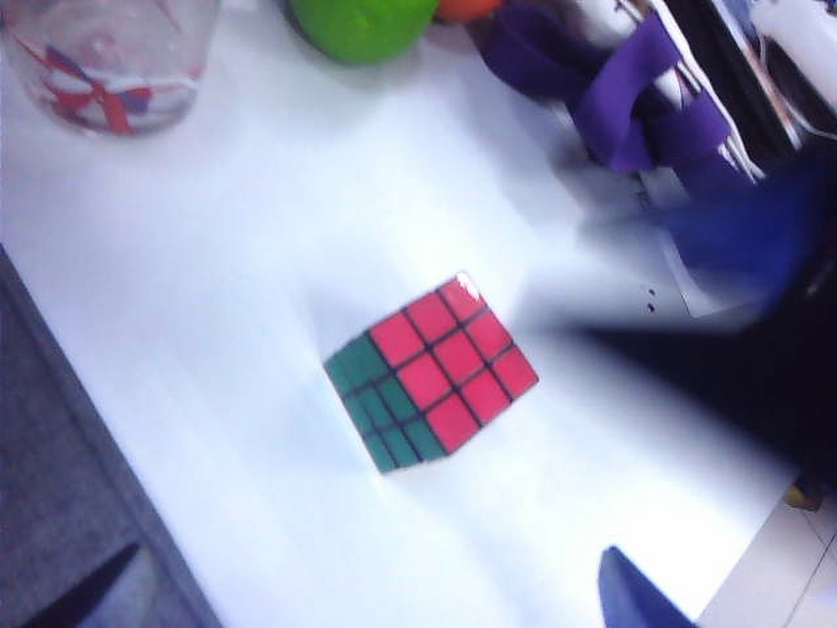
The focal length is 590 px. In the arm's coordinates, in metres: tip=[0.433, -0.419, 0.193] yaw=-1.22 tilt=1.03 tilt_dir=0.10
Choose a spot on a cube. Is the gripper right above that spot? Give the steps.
Cube: at (432, 373)
Spot straight below the gripper: (238, 590)
Gap right in the picture ≈ 0.051 m
Gap up in the picture ≈ 0.074 m
Picture right, in the arm's axes = (cos(yaw), sin(yaw)) = (cos(-1.22), sin(-1.22)) = (0.344, -0.939)
Picture up, in the arm's axes = (-sin(yaw), cos(yaw)) = (0.939, 0.344)
Move = gap right × picture right + gap up × picture up = 0.051 × (0.344, -0.939) + 0.074 × (0.939, 0.344) = (0.087, -0.022) m
New position = tip + move = (0.433, -0.419) + (0.087, -0.022) = (0.520, -0.441) m
Distance to move = √(0.087² + (-0.022)²) = 0.090 m
Lined up (within 0.02 m)? 0.090 ≥ 0.02, so no
